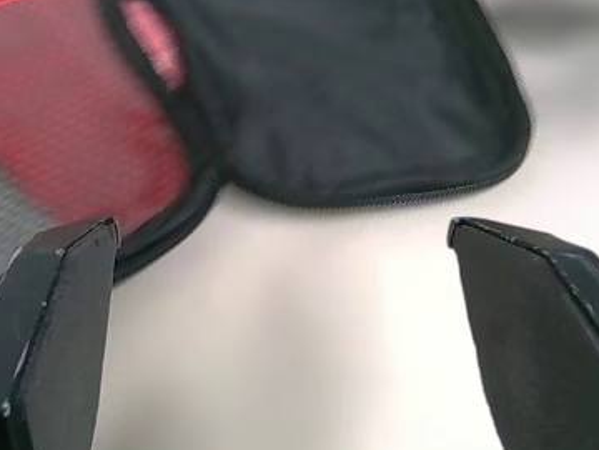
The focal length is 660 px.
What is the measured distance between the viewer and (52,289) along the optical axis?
7.0 centimetres

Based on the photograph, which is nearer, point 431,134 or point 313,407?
point 313,407

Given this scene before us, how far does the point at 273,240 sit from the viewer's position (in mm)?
187

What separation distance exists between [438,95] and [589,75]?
66 millimetres

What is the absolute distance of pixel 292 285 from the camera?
17.9 centimetres

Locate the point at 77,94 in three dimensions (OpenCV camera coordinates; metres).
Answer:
(-0.067, -0.039, 0.190)

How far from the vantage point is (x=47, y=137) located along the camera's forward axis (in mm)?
180

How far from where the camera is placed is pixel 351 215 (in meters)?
0.20

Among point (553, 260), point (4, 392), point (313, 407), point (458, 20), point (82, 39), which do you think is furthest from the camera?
point (458, 20)

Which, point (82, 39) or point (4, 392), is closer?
point (4, 392)

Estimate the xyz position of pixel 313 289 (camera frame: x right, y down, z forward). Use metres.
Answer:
(0.003, 0.017, 0.180)

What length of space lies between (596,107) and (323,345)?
0.14m

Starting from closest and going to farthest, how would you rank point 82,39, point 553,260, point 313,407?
point 553,260
point 313,407
point 82,39

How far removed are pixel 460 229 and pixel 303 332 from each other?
71 millimetres

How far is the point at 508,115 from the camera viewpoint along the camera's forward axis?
231mm

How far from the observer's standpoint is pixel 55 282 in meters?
0.07

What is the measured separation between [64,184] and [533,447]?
5.36 inches

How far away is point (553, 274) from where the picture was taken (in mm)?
80

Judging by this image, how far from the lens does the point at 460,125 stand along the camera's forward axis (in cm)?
22.4

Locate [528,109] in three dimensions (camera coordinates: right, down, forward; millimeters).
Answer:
(79, -41, 234)

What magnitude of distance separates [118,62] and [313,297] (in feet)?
0.31

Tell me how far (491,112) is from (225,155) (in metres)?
0.10

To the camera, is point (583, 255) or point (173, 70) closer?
point (583, 255)
